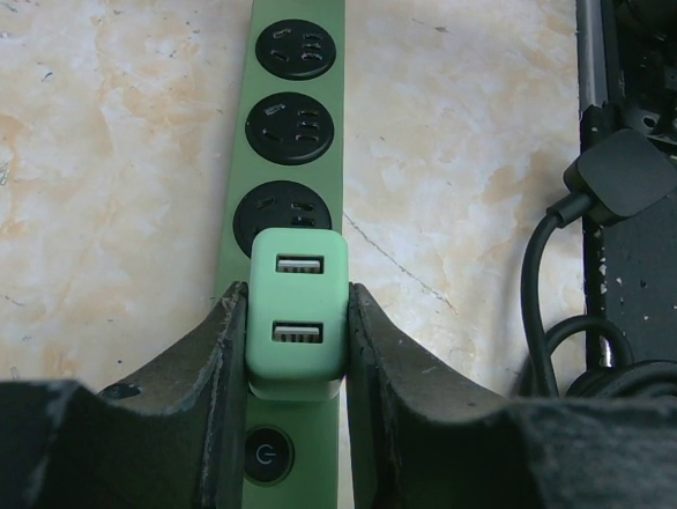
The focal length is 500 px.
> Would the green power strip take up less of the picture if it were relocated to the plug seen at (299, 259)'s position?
No.
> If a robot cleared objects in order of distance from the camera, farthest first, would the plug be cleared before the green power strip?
No.
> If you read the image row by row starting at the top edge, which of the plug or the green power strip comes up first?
The green power strip.
